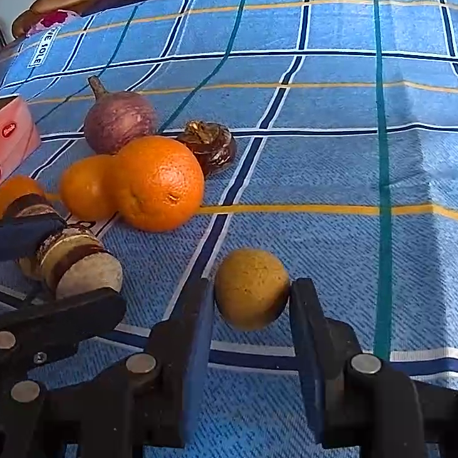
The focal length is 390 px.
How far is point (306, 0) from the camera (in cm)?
39.6
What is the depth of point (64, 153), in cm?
27.2
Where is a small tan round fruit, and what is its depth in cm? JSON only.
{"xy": [252, 289], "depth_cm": 11.4}
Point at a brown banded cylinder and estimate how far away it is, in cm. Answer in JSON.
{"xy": [78, 257], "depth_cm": 13.5}
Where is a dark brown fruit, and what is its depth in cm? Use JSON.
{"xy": [210, 143], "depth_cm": 21.7}
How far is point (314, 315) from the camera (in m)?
0.10
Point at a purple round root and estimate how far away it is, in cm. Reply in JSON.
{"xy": [120, 123], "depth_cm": 22.6}
